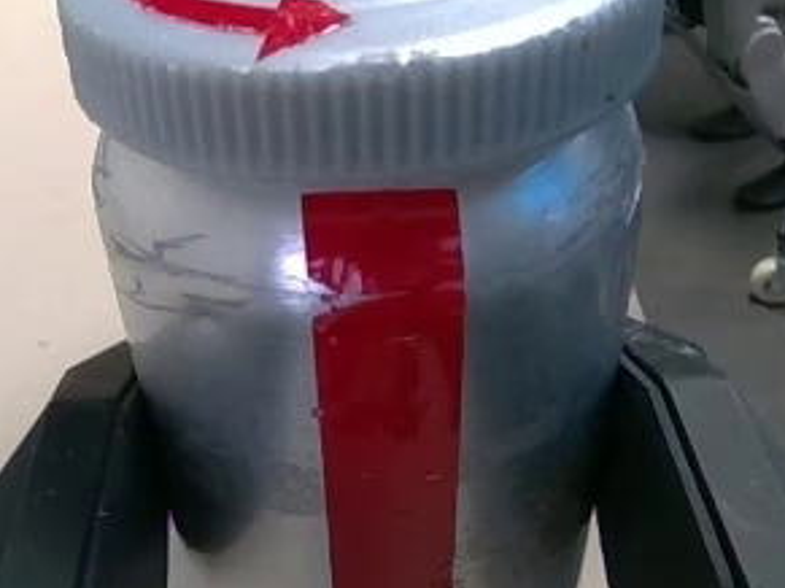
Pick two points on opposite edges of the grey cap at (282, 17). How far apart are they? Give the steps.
Real size ≈ 4.6 cm
Endpoints: (60, 17), (662, 17)
Apparent size = 662 − 60 = 602 px
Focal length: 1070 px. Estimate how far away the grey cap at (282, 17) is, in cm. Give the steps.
Distance = focal length × real size / apparent size = 1070 × 4.6 / 602 = 8.2 cm
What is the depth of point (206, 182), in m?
0.08
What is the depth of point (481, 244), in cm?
8.2
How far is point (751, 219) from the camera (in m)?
1.51
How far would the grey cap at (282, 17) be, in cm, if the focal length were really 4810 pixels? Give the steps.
Distance = focal length × real size / apparent size = 4810 × 4.6 / 602 = 36.8 cm
